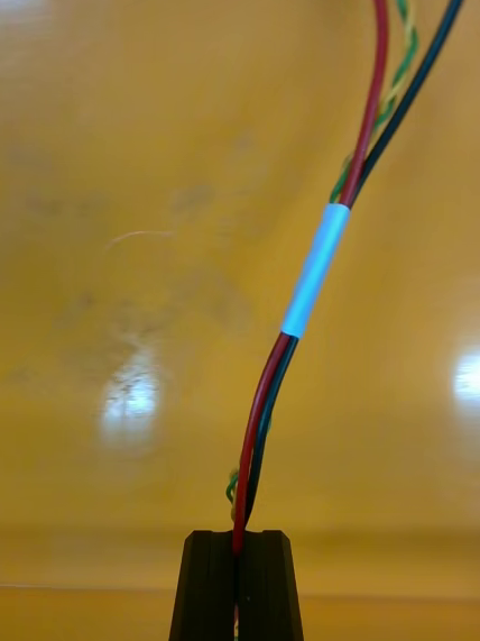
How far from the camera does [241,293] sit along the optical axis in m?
0.109

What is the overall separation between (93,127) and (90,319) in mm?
47

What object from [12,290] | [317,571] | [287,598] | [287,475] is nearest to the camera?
[287,598]

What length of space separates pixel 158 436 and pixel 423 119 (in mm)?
107

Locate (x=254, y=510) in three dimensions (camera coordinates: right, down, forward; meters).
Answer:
(0.005, 0.064, 0.148)

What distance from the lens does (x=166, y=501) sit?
0.149 metres

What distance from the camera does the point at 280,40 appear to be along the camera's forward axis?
0.273 ft

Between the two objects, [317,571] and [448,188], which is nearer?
[448,188]

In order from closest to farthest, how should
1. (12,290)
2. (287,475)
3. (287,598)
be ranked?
(287,598), (12,290), (287,475)

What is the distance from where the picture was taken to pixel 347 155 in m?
0.092

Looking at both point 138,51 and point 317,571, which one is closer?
point 138,51

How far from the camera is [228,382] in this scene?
123 millimetres

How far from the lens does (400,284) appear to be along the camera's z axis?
0.105m

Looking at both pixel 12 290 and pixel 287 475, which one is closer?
pixel 12 290

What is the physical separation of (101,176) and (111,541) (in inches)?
5.20

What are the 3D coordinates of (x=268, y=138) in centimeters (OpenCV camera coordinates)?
(0.6, -3.7, 9.2)

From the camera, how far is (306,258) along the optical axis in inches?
4.04

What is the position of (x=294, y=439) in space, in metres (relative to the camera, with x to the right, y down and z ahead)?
(0.016, 0.035, 0.131)

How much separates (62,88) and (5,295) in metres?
0.053

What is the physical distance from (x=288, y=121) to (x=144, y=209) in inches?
1.44

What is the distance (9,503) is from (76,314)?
0.088 meters

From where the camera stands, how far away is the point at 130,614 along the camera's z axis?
172mm

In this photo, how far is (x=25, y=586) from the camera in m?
0.182
